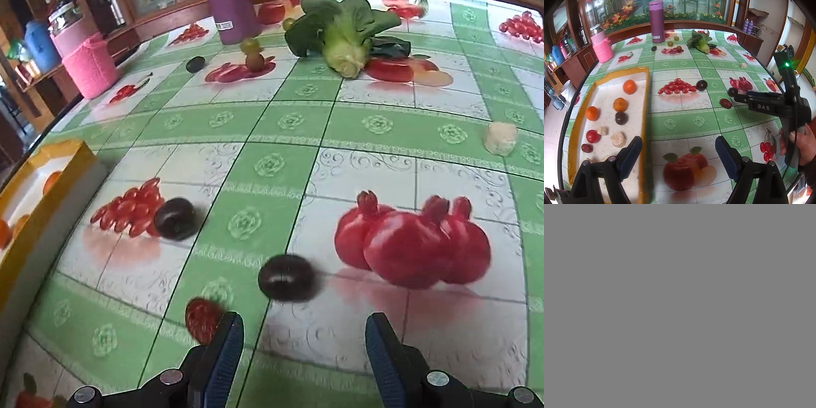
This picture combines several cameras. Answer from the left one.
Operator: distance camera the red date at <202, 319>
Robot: 5.4 inches
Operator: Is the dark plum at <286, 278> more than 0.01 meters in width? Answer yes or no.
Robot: yes
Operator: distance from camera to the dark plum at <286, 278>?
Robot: 5.4 inches
